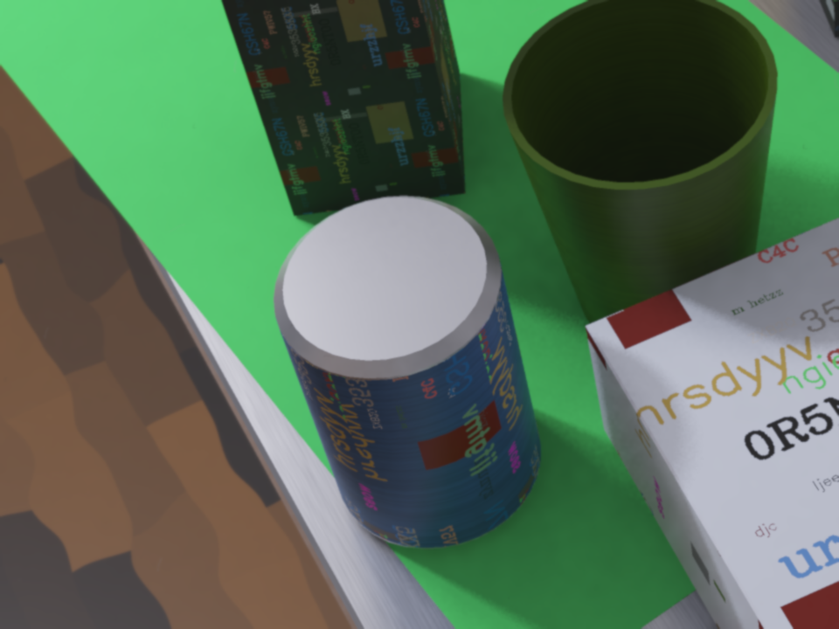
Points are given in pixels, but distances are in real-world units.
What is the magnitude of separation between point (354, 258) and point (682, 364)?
11.3 centimetres

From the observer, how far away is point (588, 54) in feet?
2.427

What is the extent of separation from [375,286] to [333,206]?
0.566 ft

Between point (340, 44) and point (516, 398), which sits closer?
point (516, 398)

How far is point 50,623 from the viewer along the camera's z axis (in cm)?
174.1

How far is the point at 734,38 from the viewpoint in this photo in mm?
717

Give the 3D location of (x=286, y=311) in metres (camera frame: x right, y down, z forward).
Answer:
(-0.042, -0.001, 0.665)

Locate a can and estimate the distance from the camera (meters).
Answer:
(412,369), 0.646 meters

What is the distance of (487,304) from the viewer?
0.655m

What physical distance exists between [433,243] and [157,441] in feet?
3.926

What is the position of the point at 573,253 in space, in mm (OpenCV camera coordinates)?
(54, -21, 728)

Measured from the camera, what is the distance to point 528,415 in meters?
0.715

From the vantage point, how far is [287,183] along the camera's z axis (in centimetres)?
82.1

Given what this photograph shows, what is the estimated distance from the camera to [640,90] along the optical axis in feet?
2.478

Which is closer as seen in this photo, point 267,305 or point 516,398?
point 516,398

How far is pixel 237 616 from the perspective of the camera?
5.623 ft

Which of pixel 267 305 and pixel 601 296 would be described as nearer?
pixel 601 296

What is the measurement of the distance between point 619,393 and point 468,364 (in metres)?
0.062
